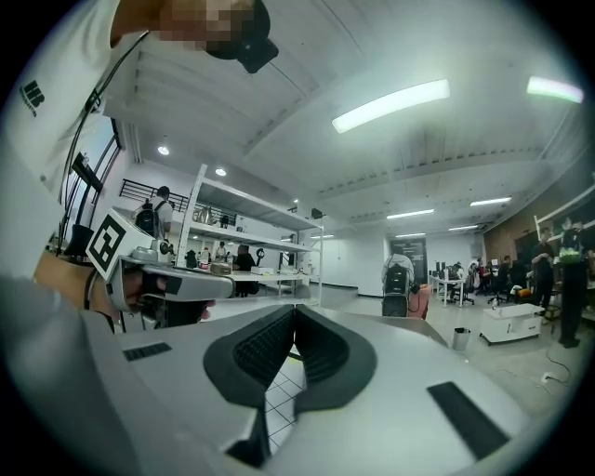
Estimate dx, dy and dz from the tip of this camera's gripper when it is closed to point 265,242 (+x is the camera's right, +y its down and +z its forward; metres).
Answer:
(-0.355, 0.006, 1.497)

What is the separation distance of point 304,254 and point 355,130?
84.73 inches

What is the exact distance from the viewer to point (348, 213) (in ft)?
14.923

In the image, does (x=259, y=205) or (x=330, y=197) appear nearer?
(x=259, y=205)

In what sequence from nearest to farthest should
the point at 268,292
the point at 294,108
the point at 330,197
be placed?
the point at 294,108, the point at 268,292, the point at 330,197

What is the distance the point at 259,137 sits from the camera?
5.716 ft

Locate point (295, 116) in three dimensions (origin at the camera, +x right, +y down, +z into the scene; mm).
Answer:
(-16, -1353, 1289)

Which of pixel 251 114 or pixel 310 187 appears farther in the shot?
pixel 310 187

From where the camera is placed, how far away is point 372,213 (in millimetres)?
4284

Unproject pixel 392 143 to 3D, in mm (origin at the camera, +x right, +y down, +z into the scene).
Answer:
(1466, -1428, 1656)

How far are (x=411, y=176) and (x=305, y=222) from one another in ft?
7.053

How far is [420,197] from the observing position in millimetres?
2854

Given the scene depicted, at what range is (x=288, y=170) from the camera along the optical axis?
2.679m

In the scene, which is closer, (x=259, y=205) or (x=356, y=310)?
(x=259, y=205)

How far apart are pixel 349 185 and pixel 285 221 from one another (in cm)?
171.9

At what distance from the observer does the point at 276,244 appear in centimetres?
177.7

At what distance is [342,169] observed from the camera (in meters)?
2.486

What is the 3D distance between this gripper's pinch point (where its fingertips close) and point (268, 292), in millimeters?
2860

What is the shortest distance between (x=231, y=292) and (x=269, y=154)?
2622 millimetres

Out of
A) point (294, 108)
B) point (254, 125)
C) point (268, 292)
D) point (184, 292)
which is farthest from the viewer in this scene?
point (268, 292)

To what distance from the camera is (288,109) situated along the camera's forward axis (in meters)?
1.369

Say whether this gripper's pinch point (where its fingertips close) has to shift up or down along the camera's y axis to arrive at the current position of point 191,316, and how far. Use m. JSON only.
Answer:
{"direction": "down", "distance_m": 0.049}

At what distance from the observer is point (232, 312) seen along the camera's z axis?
1.262 meters

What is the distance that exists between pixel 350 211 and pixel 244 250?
11.396 ft

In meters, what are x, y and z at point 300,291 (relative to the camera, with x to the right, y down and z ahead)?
(0.071, 0.932, 2.310)

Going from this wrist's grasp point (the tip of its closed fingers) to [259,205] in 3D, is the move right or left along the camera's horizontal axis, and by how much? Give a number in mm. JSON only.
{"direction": "left", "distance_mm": 449}

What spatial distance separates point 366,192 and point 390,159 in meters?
1.186
